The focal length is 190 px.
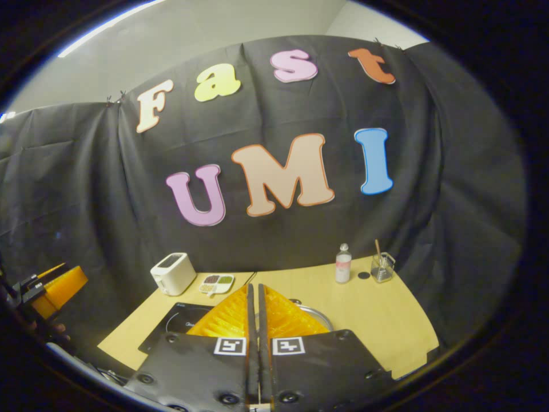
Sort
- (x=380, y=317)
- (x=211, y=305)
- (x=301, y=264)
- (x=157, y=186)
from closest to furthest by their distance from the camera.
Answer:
(x=380, y=317), (x=211, y=305), (x=157, y=186), (x=301, y=264)

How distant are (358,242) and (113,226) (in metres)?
1.183

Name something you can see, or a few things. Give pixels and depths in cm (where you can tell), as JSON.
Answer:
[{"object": "glass jar", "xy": [382, 268]}, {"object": "toaster", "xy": [173, 273], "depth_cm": 65.0}, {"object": "bottle", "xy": [343, 264], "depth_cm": 64.5}, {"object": "table", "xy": [391, 320]}]

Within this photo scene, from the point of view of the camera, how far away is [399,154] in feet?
2.193

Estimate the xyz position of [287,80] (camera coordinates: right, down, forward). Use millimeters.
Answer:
(76, -607, 609)

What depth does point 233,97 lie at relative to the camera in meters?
0.642

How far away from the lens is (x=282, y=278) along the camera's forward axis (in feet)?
2.545

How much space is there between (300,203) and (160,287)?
2.411 ft

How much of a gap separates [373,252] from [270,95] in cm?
94.3

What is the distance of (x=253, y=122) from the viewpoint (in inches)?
26.40

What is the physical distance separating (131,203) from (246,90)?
778 mm

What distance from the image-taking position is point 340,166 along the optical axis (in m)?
0.704

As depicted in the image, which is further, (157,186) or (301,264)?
(301,264)

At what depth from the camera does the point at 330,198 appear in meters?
0.742

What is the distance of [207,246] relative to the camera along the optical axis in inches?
32.11

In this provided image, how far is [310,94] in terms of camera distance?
2.047 ft

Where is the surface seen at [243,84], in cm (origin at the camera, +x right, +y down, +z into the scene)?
(-11.3, -59.9, 62.1)

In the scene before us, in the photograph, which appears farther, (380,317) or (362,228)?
(362,228)
